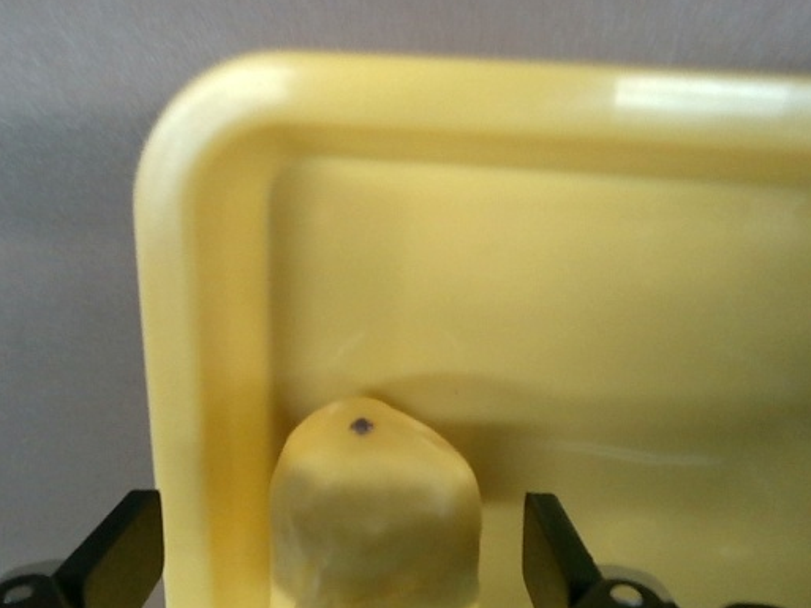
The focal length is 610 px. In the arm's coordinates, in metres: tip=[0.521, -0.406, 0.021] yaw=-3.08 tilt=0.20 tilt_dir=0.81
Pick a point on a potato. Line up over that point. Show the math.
Potato: pixel (375, 539)
Spot straight below the gripper: (344, 531)
Error right in the picture ≈ 0.011 m
Error up in the picture ≈ 0.009 m
Picture right, in the arm's axes = (cos(yaw), sin(yaw)) = (cos(-3.08), sin(-3.08)) = (-0.998, -0.062)
Picture up, in the arm's axes = (-sin(yaw), cos(yaw)) = (0.062, -0.998)
Move = error right * picture right + error up * picture up = 0.011 * (-0.998, -0.062) + 0.009 * (0.062, -0.998) = (-0.010, -0.010) m
Goal = tip + move = (0.521, -0.406) + (-0.010, -0.010) = (0.511, -0.416) m
Distance to move = sqrt((-0.010)^2 + (-0.010)^2) = 0.014 m
Lined up to begin with (within 0.02 m)? 0.014 < 0.02, so yes
